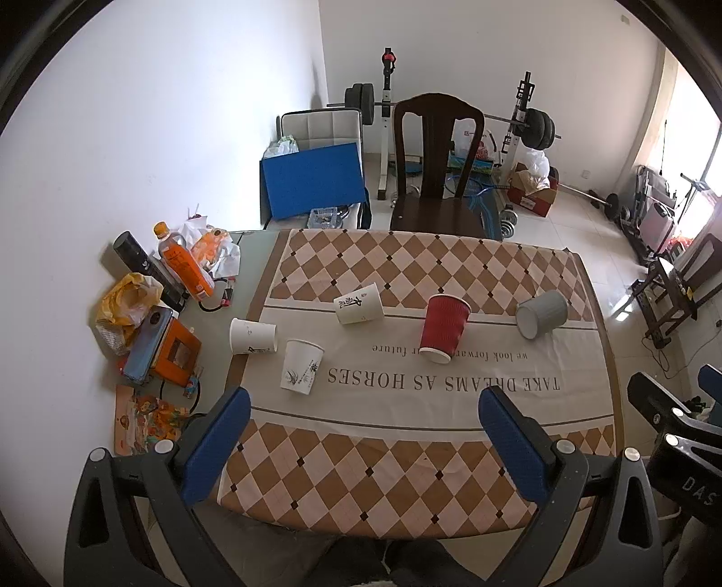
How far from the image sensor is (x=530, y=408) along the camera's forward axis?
1.479ft

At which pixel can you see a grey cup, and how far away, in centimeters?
[540,313], 47.6 centimeters

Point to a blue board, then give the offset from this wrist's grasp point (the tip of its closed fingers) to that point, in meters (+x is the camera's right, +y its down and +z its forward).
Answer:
[313, 180], offset (-0.219, -0.595, 1.008)

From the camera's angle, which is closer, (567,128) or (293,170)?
(293,170)

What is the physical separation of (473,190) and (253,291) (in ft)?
5.542

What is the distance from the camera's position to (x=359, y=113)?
106.6cm

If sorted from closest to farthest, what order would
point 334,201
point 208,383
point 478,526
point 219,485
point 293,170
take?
point 478,526 < point 219,485 < point 208,383 < point 293,170 < point 334,201

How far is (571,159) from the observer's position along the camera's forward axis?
1807mm

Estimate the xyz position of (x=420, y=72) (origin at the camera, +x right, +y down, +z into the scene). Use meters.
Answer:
(0.430, -1.733, 1.478)

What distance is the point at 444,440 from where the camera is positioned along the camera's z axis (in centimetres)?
43.7

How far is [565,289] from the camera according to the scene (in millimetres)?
598

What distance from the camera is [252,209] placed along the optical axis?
1.062m

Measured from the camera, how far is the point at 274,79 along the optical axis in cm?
94.1

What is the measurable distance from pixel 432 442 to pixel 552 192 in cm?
213.2

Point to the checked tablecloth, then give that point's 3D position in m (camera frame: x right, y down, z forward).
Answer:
[406, 456], at (0.076, 0.262, 0.427)

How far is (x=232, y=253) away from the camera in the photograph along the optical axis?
2.286ft

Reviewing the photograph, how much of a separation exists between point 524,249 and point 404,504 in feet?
2.274

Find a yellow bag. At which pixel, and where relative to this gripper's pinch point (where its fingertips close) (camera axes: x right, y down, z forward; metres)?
(126,297), offset (-0.496, -0.052, 0.296)

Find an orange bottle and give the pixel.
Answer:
(182, 262)

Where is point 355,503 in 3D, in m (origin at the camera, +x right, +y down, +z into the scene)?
(-0.012, 0.334, 0.384)

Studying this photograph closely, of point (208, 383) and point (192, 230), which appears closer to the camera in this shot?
point (208, 383)

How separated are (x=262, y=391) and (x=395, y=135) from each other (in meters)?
1.156

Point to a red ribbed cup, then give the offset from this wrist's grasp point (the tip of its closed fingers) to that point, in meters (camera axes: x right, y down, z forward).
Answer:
(442, 327), offset (0.145, 0.003, 0.353)
